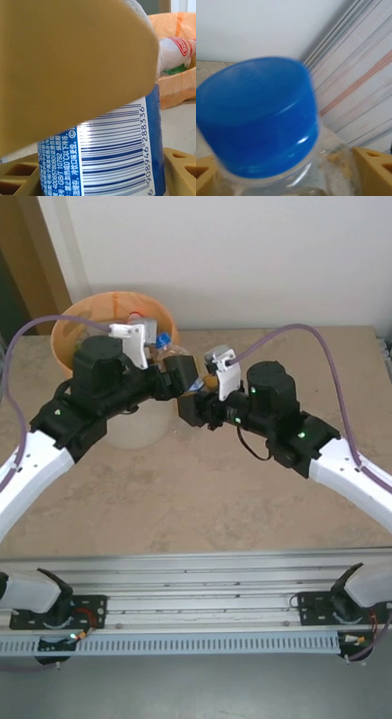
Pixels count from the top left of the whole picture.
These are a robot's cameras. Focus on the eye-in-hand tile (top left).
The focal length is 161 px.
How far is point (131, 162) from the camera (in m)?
0.053
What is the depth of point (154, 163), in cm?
5.7
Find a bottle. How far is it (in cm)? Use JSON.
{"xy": [103, 155], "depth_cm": 5.0}
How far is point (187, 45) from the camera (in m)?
0.268
